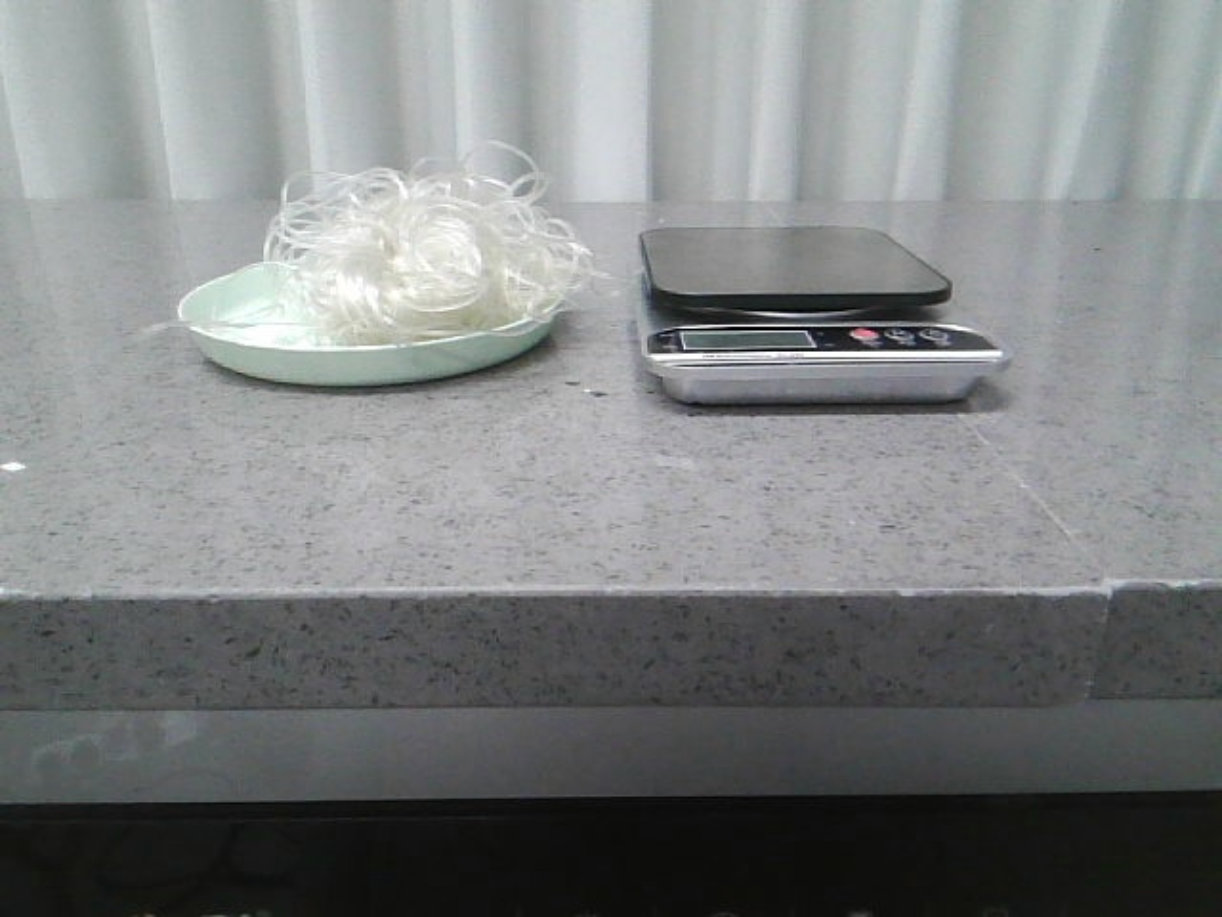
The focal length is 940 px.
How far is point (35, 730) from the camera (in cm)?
29.5
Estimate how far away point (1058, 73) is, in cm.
83.3
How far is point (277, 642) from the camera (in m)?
0.264
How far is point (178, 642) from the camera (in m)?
0.262
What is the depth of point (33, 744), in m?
0.296
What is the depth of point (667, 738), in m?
0.299
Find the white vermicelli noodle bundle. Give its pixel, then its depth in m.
(464, 243), 0.396 m
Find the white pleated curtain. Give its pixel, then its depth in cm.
(102, 100), 85.5 cm
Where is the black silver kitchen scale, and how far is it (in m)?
(737, 316), 0.420 m
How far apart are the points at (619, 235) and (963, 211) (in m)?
0.345
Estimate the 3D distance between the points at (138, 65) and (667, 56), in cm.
50.1
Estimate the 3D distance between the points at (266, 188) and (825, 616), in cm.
79.8
